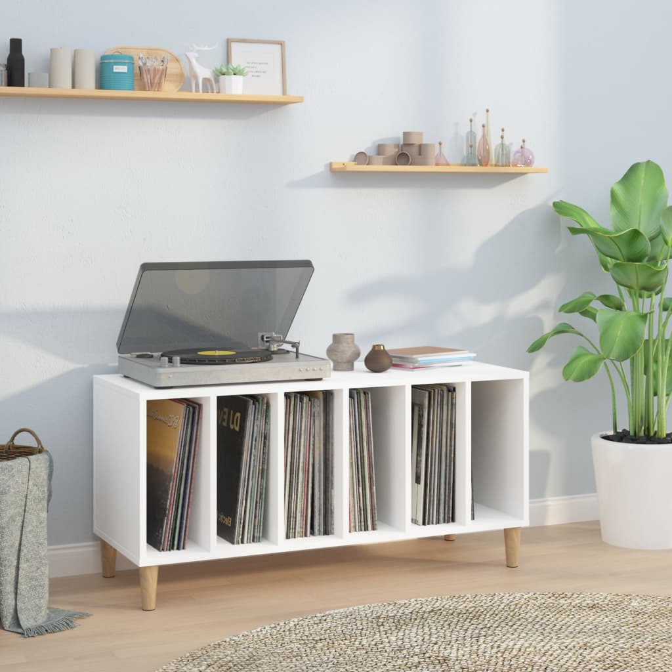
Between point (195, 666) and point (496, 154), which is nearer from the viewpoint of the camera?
point (195, 666)

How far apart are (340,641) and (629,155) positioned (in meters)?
2.40

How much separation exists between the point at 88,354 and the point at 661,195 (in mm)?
2105

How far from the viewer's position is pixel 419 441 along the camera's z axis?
3.43 metres

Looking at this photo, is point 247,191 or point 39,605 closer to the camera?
point 39,605

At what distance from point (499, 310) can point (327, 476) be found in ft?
3.57

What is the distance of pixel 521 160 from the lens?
3871 millimetres

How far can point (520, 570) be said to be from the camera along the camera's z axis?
345 centimetres

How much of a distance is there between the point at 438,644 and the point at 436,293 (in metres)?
1.53

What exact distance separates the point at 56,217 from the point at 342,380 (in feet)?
3.49

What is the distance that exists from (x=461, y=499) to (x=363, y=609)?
0.60 meters

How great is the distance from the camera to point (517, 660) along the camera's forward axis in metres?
2.60

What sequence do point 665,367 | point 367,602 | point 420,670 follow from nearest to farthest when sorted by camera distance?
point 420,670 → point 367,602 → point 665,367

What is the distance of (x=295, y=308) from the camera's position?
3.51 meters

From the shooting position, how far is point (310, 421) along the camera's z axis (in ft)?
10.7

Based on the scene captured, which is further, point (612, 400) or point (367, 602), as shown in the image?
point (612, 400)

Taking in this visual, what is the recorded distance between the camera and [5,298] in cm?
330

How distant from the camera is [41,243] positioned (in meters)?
3.33

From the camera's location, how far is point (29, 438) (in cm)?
336

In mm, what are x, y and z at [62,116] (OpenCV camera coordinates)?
(-882, -707, 3334)

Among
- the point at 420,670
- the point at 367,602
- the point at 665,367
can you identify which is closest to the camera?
the point at 420,670

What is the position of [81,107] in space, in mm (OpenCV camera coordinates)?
(-826, -739, 3355)

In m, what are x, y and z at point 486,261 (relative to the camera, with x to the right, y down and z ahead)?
(0.58, -0.28, 3.96)
